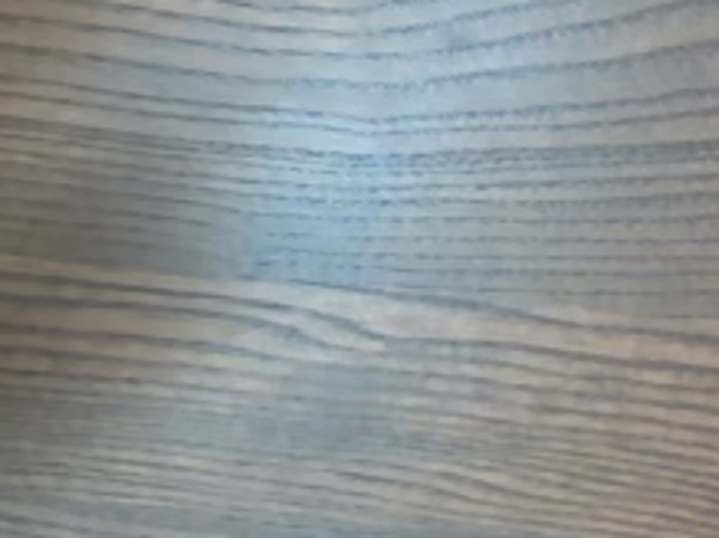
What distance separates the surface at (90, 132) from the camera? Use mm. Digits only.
300
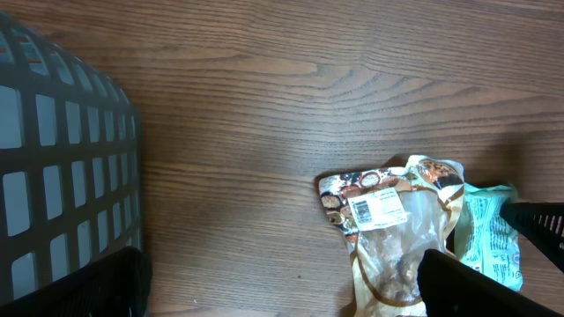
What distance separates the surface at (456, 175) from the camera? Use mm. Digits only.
307
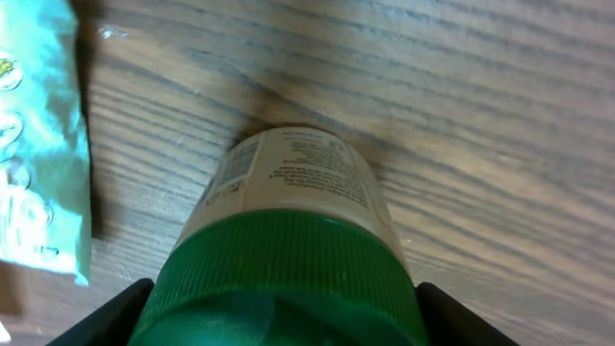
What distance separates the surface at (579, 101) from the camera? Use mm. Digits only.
134
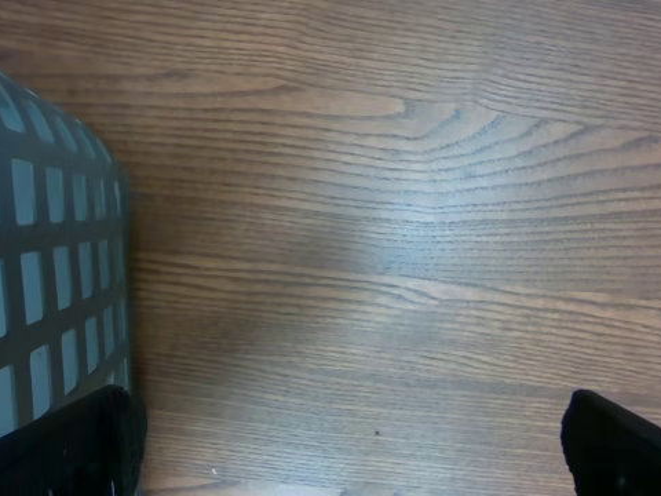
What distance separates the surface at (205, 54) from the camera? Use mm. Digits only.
301
